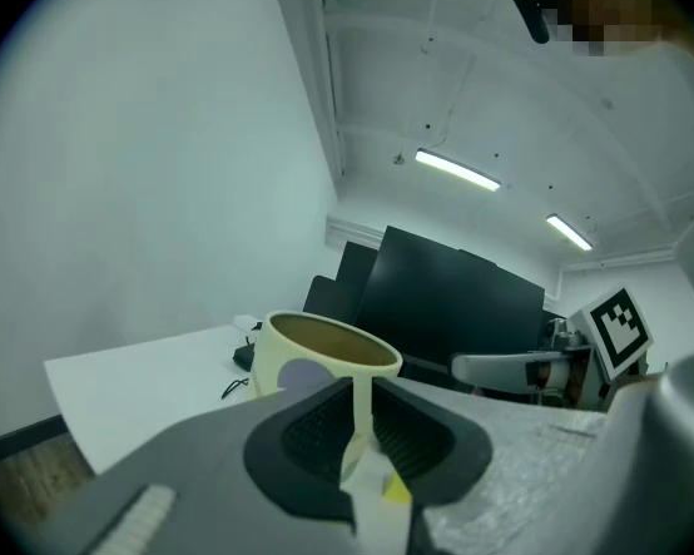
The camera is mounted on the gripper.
**Question:** What's the distance from my viewpoint to the container at (305, 353)? Roughly is fine. Spell it out.
**Answer:** Fifteen centimetres.

**Question:** How far is the point at (431, 313) to the container at (305, 353)? Roughly is fine. Spell it out.
**Answer:** Thirty-seven centimetres.

**Question:** Give me the depth of the point at (484, 201). Roughly is fine. Spell it out.
**Answer:** Two hundred seventy-five centimetres.

